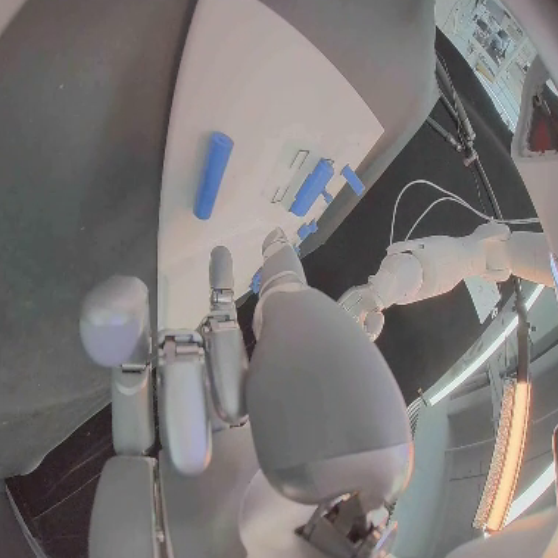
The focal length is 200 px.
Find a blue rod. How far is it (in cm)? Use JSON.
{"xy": [215, 175], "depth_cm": 10.9}
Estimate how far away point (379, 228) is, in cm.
71.6
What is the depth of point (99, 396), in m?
0.262
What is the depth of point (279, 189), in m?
0.181
